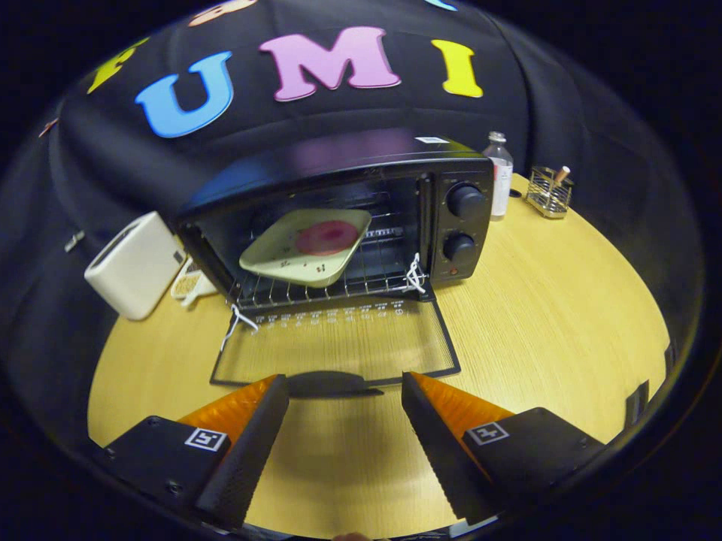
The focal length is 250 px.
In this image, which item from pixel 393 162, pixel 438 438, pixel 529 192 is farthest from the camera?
pixel 529 192

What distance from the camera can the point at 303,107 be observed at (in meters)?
0.51

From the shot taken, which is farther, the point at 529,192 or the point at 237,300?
the point at 529,192

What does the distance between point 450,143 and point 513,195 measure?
1.241 feet

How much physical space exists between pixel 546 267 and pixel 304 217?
395 mm

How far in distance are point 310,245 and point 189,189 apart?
58.1 centimetres

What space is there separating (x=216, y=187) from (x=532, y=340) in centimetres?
42.5

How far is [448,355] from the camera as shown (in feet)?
0.79

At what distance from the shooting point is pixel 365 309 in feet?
1.01

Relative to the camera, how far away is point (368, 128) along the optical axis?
0.60 metres

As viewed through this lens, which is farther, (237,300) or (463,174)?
(237,300)

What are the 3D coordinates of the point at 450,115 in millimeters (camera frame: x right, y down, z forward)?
(298, -566, 592)

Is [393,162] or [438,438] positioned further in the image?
[393,162]

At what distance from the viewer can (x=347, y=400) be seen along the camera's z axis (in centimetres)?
21.9

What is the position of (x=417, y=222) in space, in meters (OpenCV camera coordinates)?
(0.058, -0.055, 0.241)

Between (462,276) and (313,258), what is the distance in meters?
0.19

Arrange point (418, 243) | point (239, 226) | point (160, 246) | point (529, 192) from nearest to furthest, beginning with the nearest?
point (418, 243) < point (239, 226) < point (160, 246) < point (529, 192)

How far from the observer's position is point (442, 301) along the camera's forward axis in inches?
12.00

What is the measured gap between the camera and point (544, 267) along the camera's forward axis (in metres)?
0.31

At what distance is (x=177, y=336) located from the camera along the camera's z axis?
0.30m

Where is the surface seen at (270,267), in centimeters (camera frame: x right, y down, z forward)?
(-10.5, -0.4, 27.4)

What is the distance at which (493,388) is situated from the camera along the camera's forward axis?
20.4 cm

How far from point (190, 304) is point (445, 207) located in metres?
0.42
